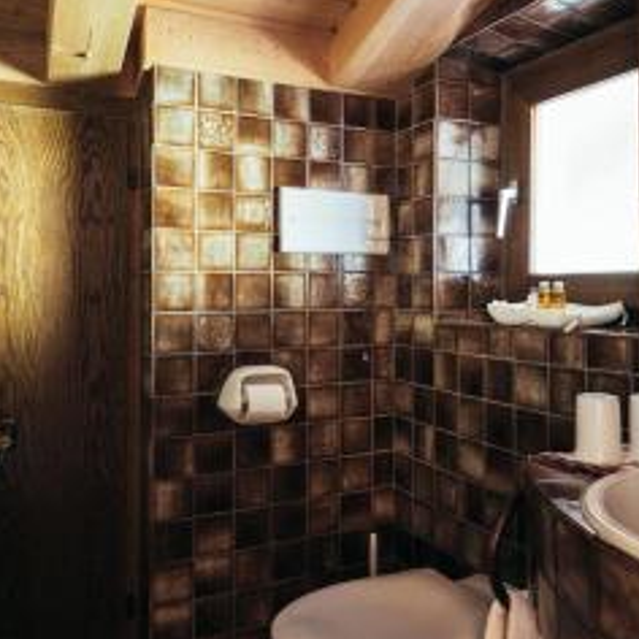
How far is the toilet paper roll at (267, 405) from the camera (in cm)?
182.4
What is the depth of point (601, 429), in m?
1.180
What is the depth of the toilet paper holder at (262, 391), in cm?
184.4
